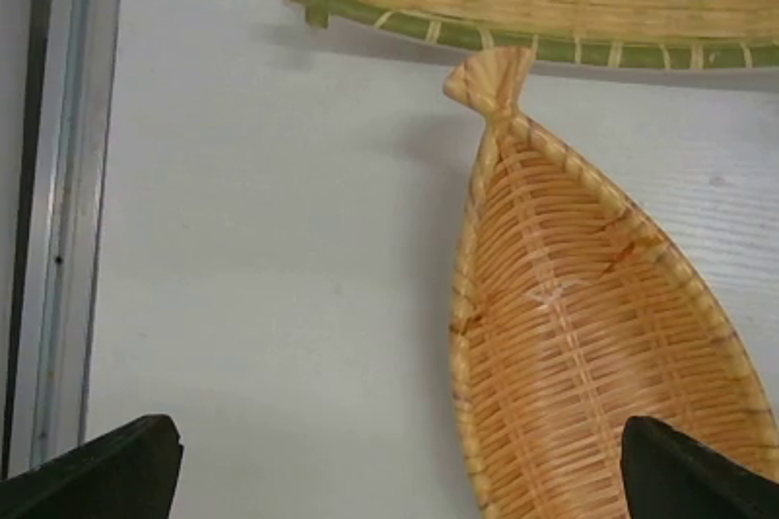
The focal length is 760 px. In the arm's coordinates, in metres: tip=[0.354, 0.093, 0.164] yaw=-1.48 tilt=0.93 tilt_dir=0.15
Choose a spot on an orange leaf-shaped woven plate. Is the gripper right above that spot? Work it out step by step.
Orange leaf-shaped woven plate: at (585, 325)
Where the gripper would land: (450, 410)
Offset right in the image: about 0.051 m
Offset up in the image: about 0.031 m
Image right, in the arm's axes = (cos(yaw), sin(yaw)) = (cos(-1.48), sin(-1.48)) = (0.091, -0.996)
Image up, in the arm's axes = (-sin(yaw), cos(yaw)) = (0.996, 0.091)
Move = offset right * image right + offset up * image up = 0.051 * (0.091, -0.996) + 0.031 * (0.996, 0.091) = (0.036, -0.048) m
Target = tip + move = (0.354, 0.093) + (0.036, -0.048) = (0.390, 0.045) m
Length of the move = sqrt(0.036^2 + (-0.048)^2) = 0.060 m
Lined up (within 0.02 m)? 0.060 >= 0.02, so no
